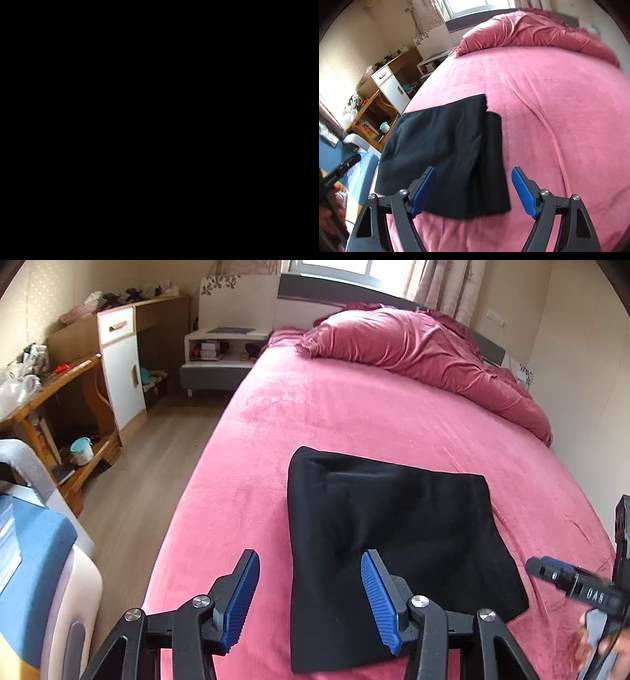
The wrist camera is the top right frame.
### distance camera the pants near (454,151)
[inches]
6.8 in

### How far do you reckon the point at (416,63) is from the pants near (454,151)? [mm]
1909 mm

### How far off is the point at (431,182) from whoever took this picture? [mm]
97 mm

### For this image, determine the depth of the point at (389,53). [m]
1.222 m

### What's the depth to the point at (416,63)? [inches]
57.3 in

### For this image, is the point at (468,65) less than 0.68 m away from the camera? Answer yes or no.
yes

